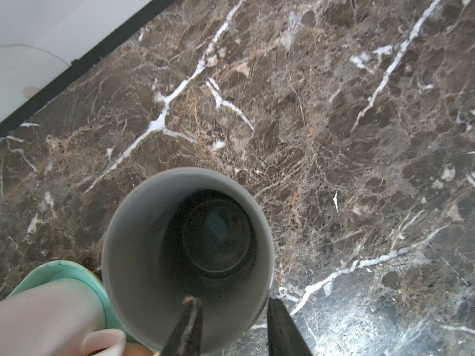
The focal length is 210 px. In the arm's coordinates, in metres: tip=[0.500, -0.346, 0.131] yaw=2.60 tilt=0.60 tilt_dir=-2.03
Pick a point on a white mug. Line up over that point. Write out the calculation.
White mug: pixel (29, 337)
Where the gripper would land: (239, 263)
Error right in the picture ≈ -0.140 m
Error up in the picture ≈ -0.034 m
Picture right, in the arm's axes = (cos(yaw), sin(yaw)) = (cos(2.60), sin(2.60)) = (-0.857, 0.516)
Picture up, in the arm's axes = (-sin(yaw), cos(yaw)) = (-0.516, -0.857)
Move = error right × picture right + error up × picture up = -0.140 × (-0.857, 0.516) + (-0.034) × (-0.516, -0.857) = (0.138, -0.043) m
Target = tip + move = (0.500, -0.346) + (0.138, -0.043) = (0.638, -0.389) m
Length of the move = √(0.138² + (-0.043)²) = 0.145 m
Already lined up (within 0.02 m)? 0.145 ≥ 0.02, so no
